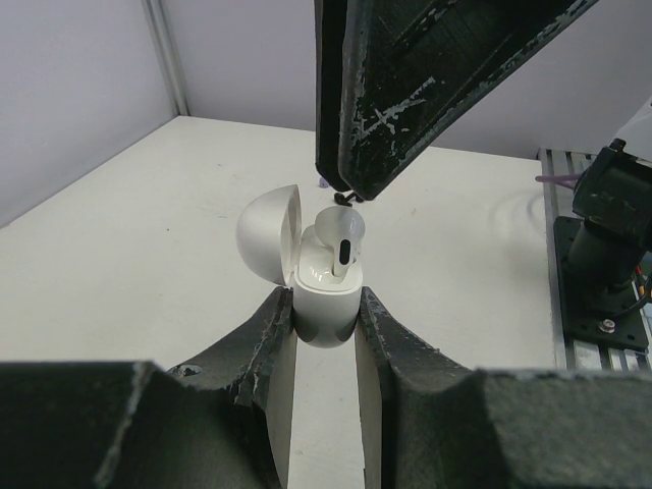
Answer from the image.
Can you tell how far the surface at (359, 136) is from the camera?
about 4.1 inches
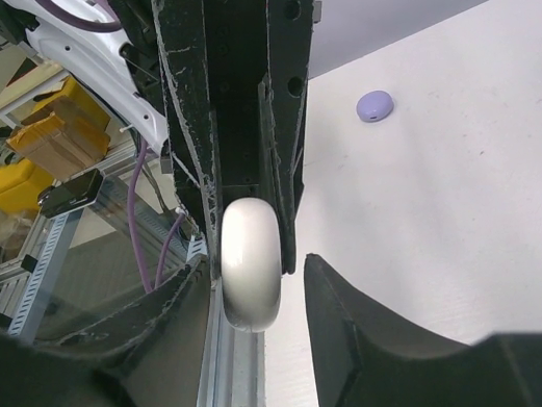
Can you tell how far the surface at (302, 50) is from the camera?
about 7.0 inches
